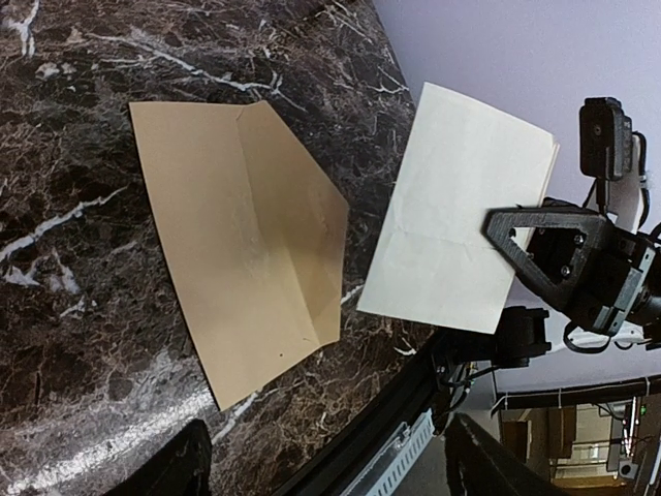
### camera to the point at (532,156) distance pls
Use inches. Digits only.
6.9

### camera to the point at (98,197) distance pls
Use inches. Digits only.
7.1

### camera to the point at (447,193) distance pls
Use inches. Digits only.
7.1

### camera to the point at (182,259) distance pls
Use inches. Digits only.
8.6

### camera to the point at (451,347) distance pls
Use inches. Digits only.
19.5

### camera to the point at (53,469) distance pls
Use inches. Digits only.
4.9

